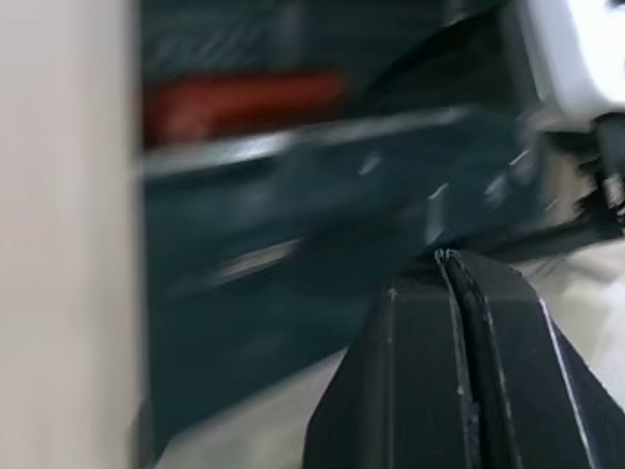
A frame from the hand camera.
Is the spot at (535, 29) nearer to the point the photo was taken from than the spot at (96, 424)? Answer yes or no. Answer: no
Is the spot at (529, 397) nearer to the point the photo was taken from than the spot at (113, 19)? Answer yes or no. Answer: yes
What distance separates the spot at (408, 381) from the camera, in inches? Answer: It's about 2.5in away.
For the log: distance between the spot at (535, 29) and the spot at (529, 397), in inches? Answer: About 6.9in apart.
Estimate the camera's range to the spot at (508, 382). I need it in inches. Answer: Maybe 2.5in.
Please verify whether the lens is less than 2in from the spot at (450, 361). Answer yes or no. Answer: no
